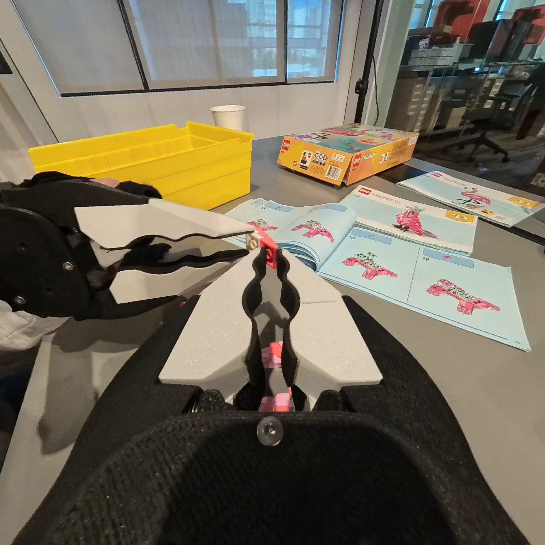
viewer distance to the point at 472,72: 307.5 cm.
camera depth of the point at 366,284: 25.7 cm.
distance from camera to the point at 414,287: 25.2 cm.
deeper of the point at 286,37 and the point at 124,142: The point at 286,37.
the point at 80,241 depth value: 13.9 cm.
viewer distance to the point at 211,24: 218.4 cm.
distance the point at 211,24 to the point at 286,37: 81.7 cm.
